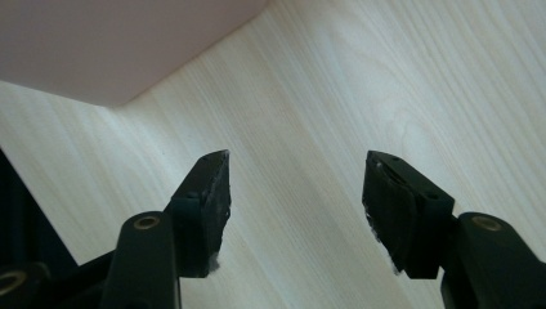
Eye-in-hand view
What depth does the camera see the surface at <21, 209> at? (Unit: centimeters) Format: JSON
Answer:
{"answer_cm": 25.9}
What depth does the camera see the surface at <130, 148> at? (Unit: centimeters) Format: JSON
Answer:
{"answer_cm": 19.8}
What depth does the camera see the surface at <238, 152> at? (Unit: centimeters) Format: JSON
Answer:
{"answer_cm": 20.2}
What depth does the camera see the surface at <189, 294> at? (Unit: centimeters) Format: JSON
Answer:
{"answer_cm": 20.1}
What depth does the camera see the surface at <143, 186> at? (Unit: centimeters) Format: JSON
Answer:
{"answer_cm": 19.9}
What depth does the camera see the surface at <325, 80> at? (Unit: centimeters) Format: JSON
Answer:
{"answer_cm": 20.4}
